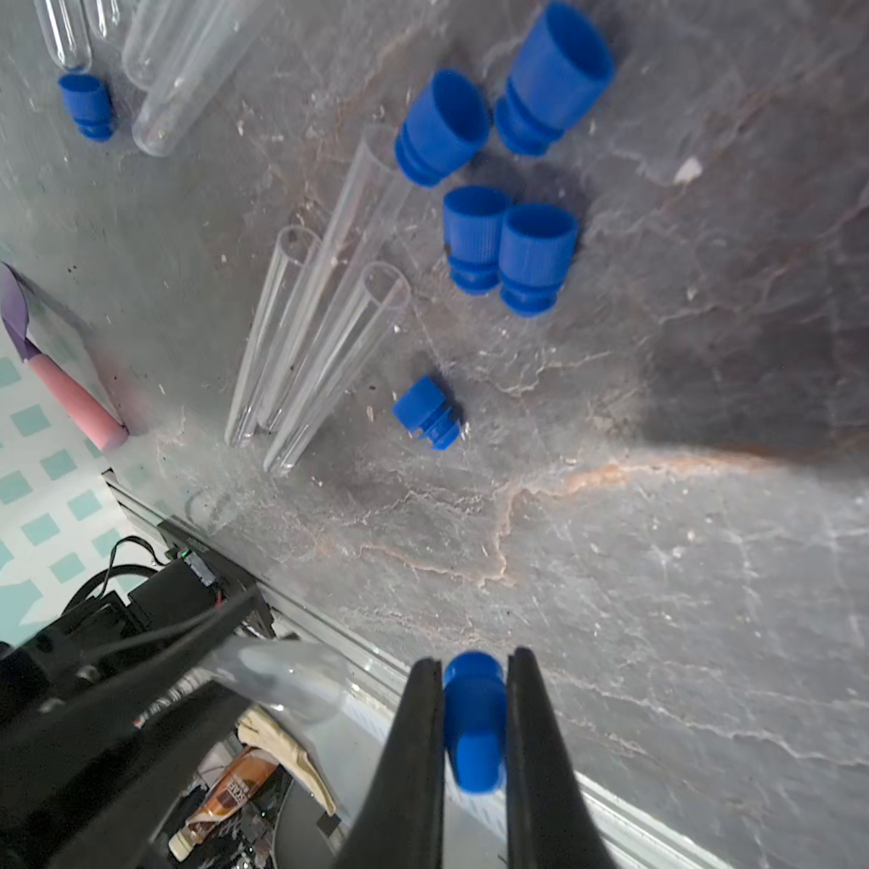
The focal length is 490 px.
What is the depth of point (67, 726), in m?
0.143
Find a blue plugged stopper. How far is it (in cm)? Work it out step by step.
Location: (443, 134)
Opposite edges: (411, 107), (474, 156)
Size in pixels = sqrt((474 - 411)^2 + (156 - 107)^2) = 80 px
Actual size ≈ 1.6 cm
Distance from the camera = focal length * actual size / size in pixels = 490 * 1.6 / 80 = 9.8 cm
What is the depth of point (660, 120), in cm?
8.8
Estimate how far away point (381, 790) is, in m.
0.068
